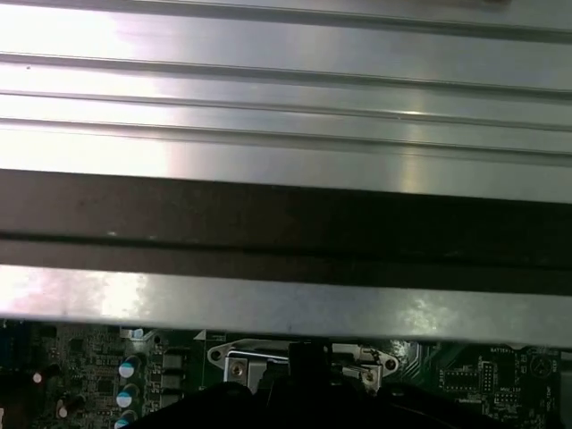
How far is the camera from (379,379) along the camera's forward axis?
0.622 ft

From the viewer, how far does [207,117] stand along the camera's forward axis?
0.712 ft

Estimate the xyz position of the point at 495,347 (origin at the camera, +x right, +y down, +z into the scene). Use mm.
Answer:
(118, 72, 196)

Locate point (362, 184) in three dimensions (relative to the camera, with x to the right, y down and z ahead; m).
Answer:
(0.048, -0.022, 0.221)

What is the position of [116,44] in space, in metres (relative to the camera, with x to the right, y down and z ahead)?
(-0.103, -0.107, 0.214)

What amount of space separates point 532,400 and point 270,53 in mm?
252

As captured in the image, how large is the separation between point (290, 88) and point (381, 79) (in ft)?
0.183

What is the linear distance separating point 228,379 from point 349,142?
0.155m

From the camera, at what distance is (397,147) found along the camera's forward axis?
223mm

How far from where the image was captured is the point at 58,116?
0.212 meters

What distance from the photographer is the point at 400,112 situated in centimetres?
21.8

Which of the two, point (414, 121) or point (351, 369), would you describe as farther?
point (414, 121)

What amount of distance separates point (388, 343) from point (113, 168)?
0.190m

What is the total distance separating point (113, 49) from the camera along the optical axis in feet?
0.702

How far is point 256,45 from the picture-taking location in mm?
216

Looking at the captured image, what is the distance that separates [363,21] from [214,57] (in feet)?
0.314

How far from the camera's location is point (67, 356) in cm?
19.0

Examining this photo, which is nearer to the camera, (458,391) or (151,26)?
(458,391)

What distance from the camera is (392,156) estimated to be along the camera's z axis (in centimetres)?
22.2

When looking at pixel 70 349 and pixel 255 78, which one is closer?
pixel 70 349

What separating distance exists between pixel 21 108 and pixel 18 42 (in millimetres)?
40
